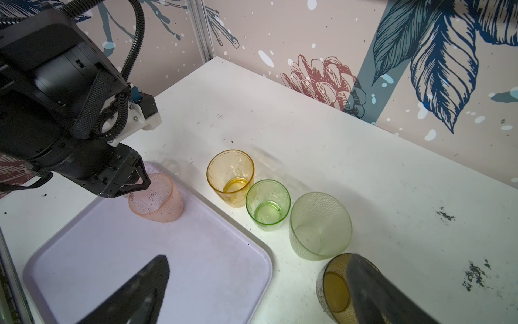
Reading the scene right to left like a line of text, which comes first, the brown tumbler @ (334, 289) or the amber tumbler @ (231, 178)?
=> the brown tumbler
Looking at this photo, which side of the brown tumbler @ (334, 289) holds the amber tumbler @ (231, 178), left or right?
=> left
